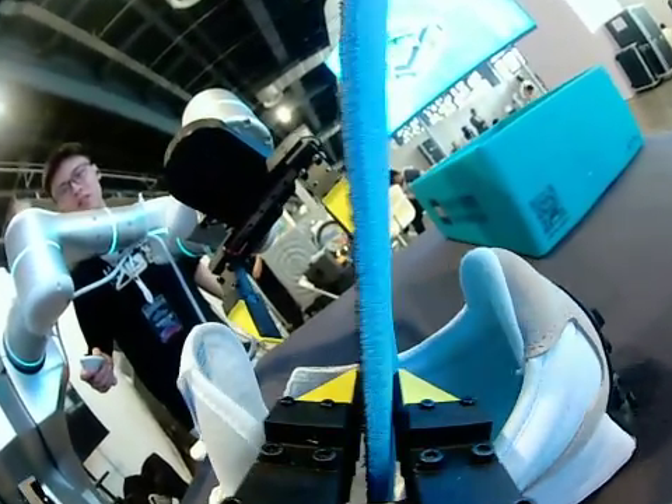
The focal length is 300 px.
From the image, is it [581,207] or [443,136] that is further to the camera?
[443,136]

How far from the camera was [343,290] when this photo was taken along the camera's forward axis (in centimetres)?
276.6

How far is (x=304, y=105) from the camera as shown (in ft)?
19.93

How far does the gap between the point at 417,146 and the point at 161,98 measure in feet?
17.08

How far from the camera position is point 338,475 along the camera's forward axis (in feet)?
0.19

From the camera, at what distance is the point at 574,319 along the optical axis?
0.07 meters

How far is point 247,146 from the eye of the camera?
21.0 centimetres

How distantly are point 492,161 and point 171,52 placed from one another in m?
5.16

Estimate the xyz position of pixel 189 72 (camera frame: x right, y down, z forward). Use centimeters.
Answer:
(-264.6, -307.1, 395.1)

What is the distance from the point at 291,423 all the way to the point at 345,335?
48.3cm

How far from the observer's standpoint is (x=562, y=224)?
0.837 ft

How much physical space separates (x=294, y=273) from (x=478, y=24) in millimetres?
2836

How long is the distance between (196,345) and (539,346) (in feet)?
0.42

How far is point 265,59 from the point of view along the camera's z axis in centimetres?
465.1

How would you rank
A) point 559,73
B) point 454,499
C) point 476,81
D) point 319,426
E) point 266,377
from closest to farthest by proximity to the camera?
point 454,499
point 319,426
point 266,377
point 559,73
point 476,81

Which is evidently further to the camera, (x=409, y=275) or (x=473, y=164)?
(x=409, y=275)

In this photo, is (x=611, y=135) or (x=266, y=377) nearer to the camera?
(x=611, y=135)

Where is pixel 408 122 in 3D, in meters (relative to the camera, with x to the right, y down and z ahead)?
(0.370, -0.706, 1.455)

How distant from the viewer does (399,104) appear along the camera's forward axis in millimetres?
1418

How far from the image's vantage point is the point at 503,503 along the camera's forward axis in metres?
0.04

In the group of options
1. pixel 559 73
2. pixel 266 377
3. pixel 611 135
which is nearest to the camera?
pixel 611 135

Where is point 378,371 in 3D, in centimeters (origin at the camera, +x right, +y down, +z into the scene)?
(1.1, 3.2, 7.3)

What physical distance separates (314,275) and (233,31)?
419.7 centimetres
